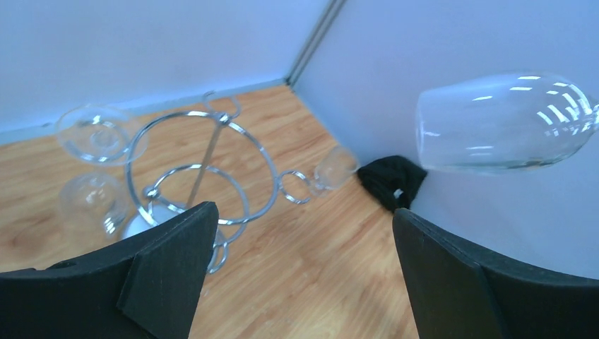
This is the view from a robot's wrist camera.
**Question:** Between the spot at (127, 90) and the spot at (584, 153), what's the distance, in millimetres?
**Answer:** 893 millimetres

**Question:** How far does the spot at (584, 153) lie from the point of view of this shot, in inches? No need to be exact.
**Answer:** 24 inches

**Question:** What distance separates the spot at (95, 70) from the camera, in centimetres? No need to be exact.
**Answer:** 49 centimetres

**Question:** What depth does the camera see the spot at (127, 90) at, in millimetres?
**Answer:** 563 millimetres

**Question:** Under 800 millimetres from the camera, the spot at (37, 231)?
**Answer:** yes

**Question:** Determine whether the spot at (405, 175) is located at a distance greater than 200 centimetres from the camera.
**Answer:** no

